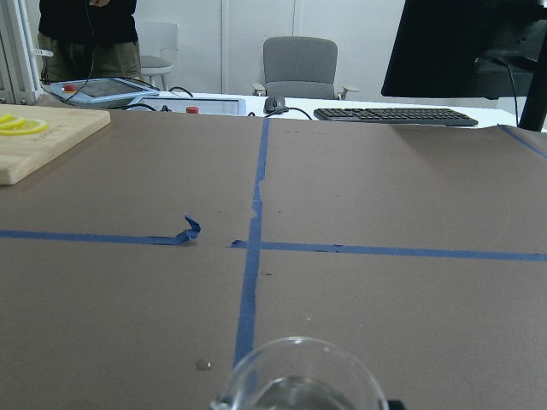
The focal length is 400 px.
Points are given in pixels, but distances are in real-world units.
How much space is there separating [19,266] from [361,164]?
0.37 meters

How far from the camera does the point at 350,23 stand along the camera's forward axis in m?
2.37

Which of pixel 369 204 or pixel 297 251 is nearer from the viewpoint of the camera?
pixel 297 251

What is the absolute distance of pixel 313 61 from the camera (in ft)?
7.51

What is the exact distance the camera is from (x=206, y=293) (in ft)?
0.85

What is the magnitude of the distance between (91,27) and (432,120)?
1288 mm

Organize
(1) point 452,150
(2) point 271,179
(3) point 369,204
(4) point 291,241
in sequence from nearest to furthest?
(4) point 291,241, (3) point 369,204, (2) point 271,179, (1) point 452,150

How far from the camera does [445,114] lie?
114.4 cm

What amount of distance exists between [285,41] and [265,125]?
5.857ft

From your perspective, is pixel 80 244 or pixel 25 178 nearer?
pixel 80 244

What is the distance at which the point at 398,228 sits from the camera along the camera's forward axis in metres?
0.35

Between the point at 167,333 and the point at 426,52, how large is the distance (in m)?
0.66

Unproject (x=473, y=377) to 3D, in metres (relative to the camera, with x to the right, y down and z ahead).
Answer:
(0.106, 0.093, 0.210)

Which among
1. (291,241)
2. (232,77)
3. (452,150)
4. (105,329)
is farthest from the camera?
(232,77)

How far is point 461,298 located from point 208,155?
32.9 centimetres

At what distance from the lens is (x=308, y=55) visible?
2277 millimetres

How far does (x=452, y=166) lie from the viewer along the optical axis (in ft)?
1.66

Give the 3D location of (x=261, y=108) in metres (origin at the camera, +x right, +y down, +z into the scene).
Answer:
(-0.037, -0.280, 1.167)

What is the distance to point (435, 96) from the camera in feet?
2.44

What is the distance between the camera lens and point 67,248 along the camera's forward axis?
29.4 centimetres

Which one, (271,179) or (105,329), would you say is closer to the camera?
(105,329)

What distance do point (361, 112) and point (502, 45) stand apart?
0.43m

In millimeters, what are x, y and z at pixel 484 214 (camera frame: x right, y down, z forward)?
(205, 11, 387)
